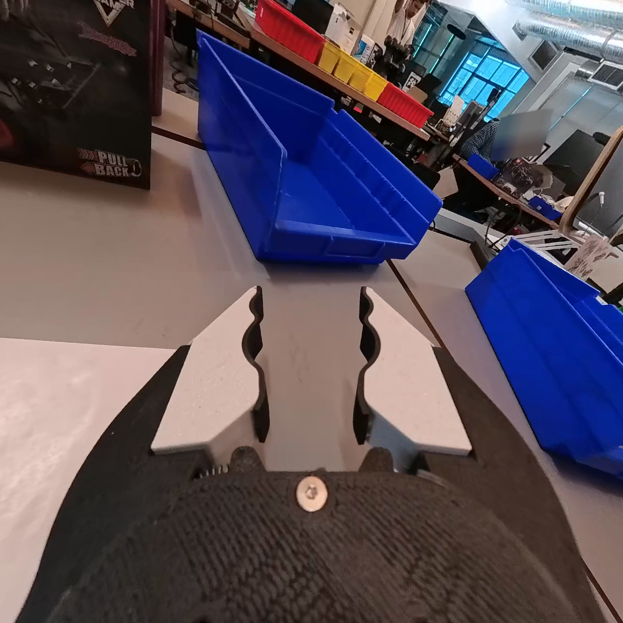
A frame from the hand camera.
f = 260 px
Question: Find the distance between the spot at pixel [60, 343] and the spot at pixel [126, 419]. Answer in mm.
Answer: 113 millimeters

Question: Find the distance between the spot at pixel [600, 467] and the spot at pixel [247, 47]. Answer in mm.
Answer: 1742 millimeters

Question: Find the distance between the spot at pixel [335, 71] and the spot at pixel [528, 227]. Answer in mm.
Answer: 2948 millimeters

